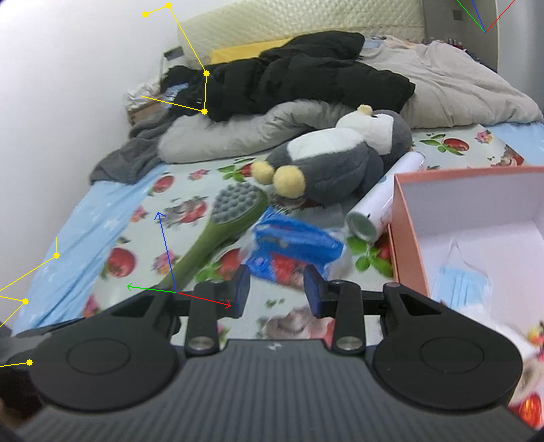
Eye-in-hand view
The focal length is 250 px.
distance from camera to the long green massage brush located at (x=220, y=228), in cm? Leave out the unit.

42.4

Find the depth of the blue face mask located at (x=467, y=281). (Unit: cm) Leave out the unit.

26.2

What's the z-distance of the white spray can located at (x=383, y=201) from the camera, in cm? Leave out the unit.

34.9

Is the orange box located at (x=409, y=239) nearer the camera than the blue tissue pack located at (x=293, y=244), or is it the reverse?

orange box

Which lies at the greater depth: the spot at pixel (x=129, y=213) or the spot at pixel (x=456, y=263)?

spot at pixel (x=129, y=213)

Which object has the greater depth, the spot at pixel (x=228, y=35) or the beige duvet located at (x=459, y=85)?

spot at pixel (x=228, y=35)

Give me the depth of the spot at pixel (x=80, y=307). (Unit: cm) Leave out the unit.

37.2

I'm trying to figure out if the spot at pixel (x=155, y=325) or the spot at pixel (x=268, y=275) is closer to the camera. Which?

spot at pixel (x=155, y=325)

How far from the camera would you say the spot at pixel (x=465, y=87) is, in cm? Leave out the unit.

55.5

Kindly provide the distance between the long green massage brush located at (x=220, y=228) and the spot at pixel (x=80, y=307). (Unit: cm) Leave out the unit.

35.4

